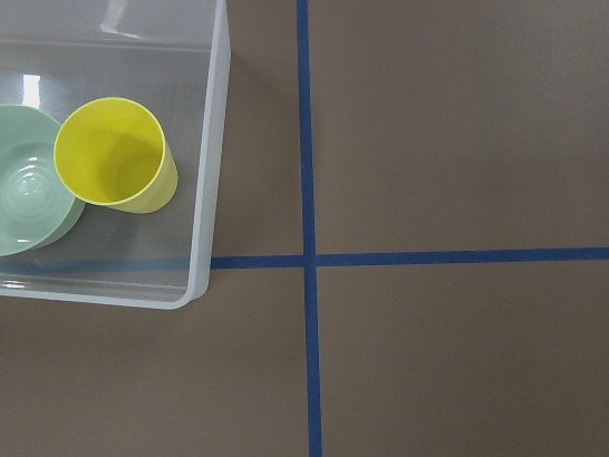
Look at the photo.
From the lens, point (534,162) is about 439 millimeters away.
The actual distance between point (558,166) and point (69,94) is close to 420 millimeters.
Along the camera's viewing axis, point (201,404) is 401 millimeters out.
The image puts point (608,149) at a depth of 442 millimeters.
